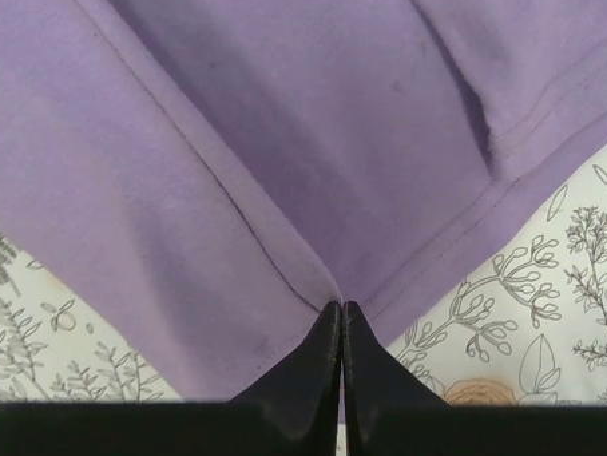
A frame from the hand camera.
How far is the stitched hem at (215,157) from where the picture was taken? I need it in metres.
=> 0.175
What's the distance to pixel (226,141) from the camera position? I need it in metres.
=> 0.177
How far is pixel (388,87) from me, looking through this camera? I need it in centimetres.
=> 17.2
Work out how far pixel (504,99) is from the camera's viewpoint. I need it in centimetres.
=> 15.2
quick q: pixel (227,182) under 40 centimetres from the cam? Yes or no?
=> Yes.
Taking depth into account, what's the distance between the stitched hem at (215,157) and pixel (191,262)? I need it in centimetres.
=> 3.7
